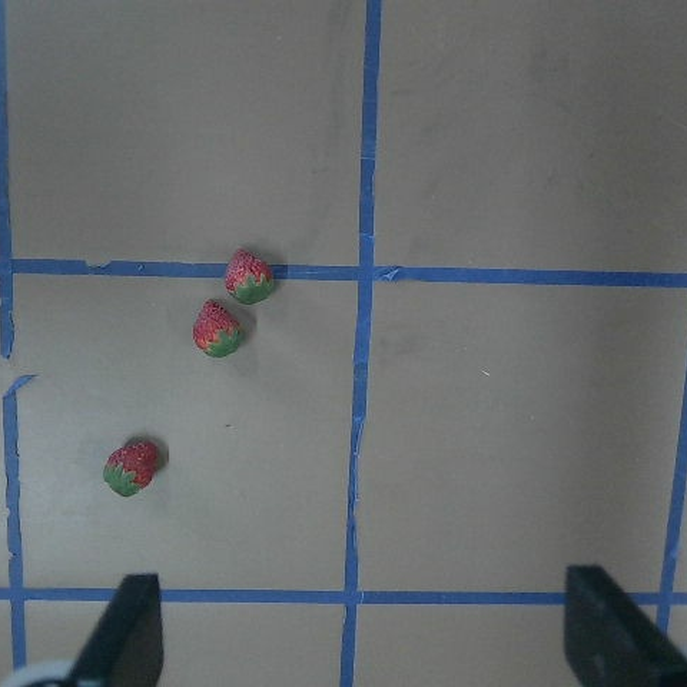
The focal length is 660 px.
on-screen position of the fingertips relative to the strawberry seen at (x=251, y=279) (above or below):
Below
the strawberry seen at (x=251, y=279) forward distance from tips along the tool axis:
27.0 cm
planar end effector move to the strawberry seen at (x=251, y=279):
Left 5.1 cm and up 7.2 cm
